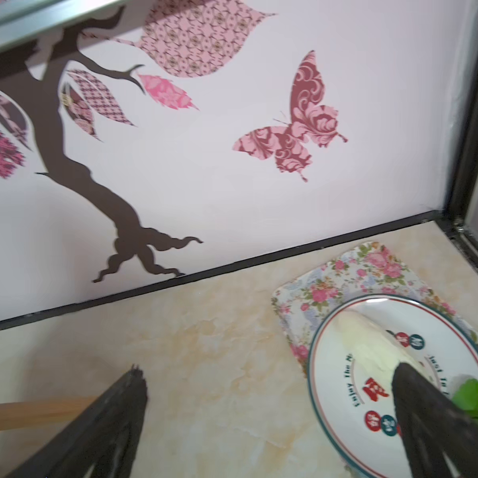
Hand cam up/down from the gripper axis for the plate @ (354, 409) - Down
Euclidean distance to the floral tray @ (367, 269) from fingertips - 0.393 meters
fingertip approach offset of the plate - 0.133 meters
remaining stroke from fingertips to the white vegetable - 0.157 meters
the plate horizontal offset from tool tip - 0.099 meters to the right
